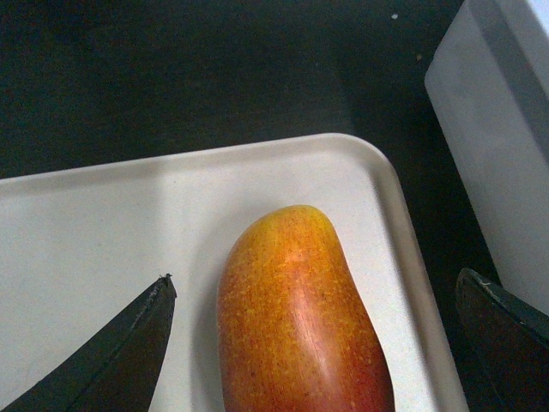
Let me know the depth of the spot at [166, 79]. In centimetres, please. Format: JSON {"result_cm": 23.0}
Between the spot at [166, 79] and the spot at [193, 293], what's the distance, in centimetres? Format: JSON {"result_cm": 14.6}
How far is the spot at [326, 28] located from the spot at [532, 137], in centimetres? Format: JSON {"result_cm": 17.0}
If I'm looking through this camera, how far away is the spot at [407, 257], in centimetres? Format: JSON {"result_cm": 17.2}
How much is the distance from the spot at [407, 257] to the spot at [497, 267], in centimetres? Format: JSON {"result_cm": 3.8}
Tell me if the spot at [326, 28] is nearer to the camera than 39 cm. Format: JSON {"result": true}
